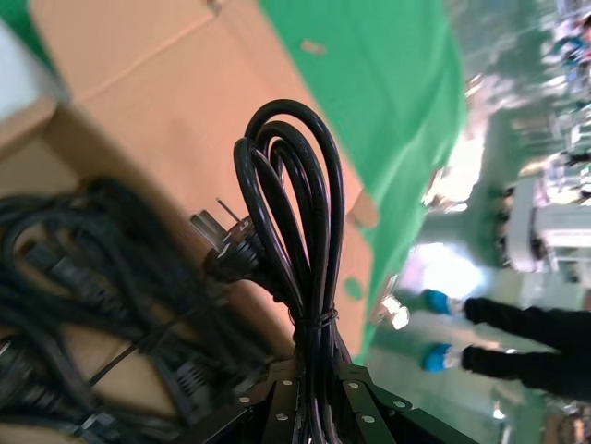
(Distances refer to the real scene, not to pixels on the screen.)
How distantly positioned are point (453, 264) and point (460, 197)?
524mm

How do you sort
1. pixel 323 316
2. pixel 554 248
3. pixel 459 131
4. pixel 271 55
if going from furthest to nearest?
1. pixel 554 248
2. pixel 459 131
3. pixel 271 55
4. pixel 323 316

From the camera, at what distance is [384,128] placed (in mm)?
478

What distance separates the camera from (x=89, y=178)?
8.48 inches

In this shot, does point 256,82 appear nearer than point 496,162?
Yes

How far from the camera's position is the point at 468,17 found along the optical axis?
300.8 cm

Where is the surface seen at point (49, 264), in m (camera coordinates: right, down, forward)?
(-0.136, 0.022, 0.196)

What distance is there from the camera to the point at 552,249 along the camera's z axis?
3.05 meters

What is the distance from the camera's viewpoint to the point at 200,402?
0.818 feet

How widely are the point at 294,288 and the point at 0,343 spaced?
153 millimetres

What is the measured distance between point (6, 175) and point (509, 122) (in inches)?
170.24

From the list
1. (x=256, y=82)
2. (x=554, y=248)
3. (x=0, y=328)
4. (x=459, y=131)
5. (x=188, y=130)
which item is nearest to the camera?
(x=0, y=328)

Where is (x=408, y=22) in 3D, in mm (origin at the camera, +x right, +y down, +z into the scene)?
(164, -297, 529)

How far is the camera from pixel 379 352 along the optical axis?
1.88m

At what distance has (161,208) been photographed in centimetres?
21.4

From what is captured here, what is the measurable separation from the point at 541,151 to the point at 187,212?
5.42 m

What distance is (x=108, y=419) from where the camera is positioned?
0.664ft

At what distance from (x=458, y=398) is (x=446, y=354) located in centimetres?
49.7

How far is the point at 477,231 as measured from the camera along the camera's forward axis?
2968mm

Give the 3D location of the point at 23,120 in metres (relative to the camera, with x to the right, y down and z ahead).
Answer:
(-0.121, -0.046, 0.158)

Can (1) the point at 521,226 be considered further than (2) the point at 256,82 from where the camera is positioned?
Yes

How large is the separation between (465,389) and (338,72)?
2876 millimetres

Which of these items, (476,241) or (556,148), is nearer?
(476,241)
